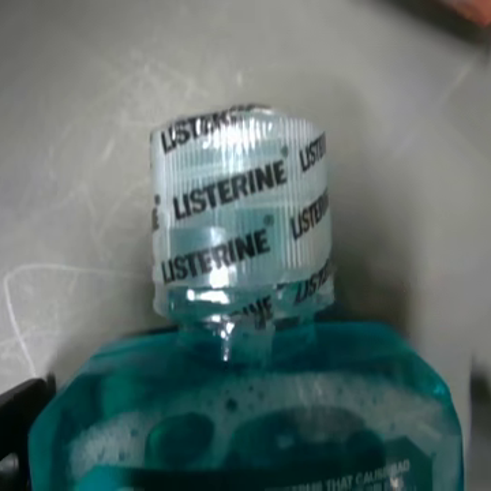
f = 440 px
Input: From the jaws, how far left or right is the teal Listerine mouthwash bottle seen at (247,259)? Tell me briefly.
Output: 0.4cm to the left, approximately.
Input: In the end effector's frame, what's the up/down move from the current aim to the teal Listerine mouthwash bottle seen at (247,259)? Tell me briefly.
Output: Just 3.7cm up.
